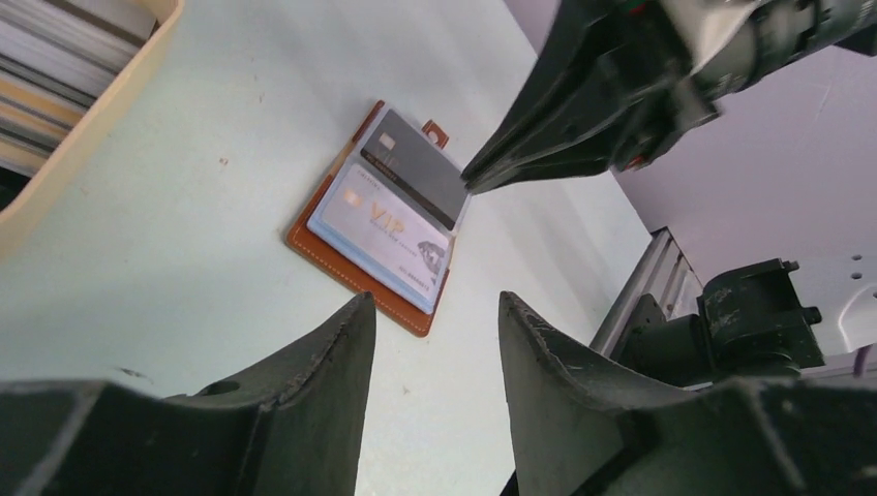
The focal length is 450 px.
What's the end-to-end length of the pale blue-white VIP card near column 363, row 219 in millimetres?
93 mm
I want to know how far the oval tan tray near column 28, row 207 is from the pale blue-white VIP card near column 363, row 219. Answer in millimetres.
155 mm
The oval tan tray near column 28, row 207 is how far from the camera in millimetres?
152 mm
